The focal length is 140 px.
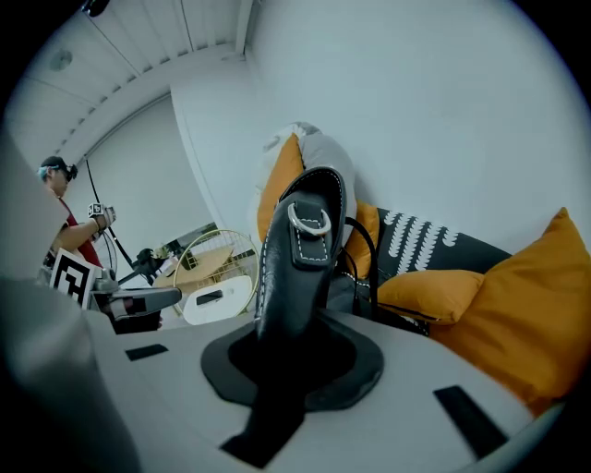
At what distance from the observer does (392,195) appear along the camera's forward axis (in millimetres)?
534

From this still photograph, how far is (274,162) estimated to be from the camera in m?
0.78

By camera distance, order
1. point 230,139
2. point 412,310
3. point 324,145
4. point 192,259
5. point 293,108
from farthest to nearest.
point 230,139, point 192,259, point 293,108, point 324,145, point 412,310

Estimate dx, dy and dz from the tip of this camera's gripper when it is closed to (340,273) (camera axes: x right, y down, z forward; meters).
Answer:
(0.230, 0.134, 0.573)

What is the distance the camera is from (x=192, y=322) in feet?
1.68

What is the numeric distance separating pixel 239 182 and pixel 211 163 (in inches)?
16.17

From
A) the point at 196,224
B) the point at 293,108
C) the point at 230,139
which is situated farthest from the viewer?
the point at 196,224

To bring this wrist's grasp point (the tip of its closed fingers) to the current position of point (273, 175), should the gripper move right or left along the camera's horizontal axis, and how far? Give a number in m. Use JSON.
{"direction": "left", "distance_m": 0.096}

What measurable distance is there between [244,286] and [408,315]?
2.329 feet

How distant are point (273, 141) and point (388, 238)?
2.562ft

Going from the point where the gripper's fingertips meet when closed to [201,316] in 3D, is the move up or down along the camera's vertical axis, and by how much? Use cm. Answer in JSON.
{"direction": "down", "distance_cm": 33.4}

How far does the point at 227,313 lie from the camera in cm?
56.8

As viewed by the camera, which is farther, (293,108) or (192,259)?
(192,259)

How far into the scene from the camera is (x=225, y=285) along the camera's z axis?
0.73 metres

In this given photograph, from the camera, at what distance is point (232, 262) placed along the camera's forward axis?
1.15 metres

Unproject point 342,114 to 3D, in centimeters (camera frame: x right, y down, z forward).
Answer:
(23.5, -63.2, 56.3)

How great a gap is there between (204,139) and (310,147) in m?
1.55

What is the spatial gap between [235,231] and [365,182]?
2.522 feet

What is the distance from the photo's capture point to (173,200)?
1.46 m

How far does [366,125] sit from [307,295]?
2.410ft

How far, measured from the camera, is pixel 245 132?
1342 mm

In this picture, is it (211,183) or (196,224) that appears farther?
(196,224)

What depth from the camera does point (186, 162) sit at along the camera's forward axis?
137.2 centimetres

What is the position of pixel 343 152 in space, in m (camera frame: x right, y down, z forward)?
(0.183, -0.324, 0.476)

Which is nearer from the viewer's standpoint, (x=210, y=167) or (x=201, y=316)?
(x=201, y=316)

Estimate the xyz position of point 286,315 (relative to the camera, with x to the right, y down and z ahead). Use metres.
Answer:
(-0.006, 0.047, 0.077)

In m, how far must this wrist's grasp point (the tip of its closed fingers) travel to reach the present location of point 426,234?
0.57
